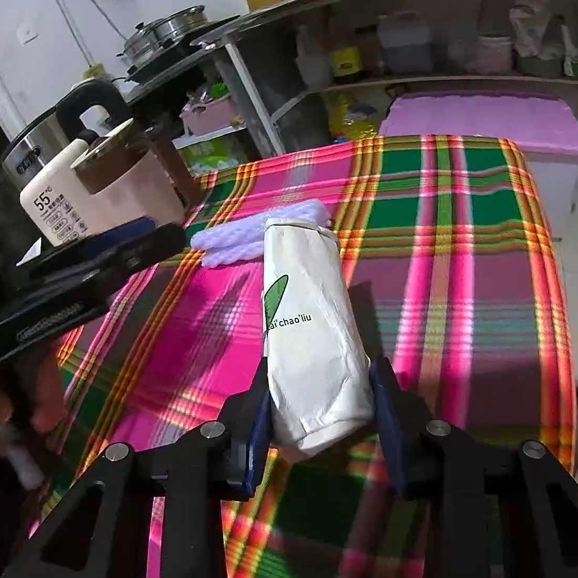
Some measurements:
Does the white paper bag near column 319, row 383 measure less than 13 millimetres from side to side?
No.
